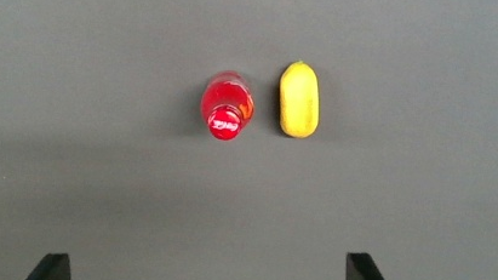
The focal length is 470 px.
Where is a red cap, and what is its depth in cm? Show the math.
Location: (224, 123)
Endpoints: (212, 111), (236, 134)
Apparent span = √((236 - 212)² + (134 - 111)²) = 33 px
Real span ≈ 2.7 cm
Distance from the camera = focal length · real span / apparent span = 470 · 2.7 / 33 = 38.5 cm
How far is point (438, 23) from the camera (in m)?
0.550
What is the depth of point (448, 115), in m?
0.568
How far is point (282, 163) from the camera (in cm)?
57.8
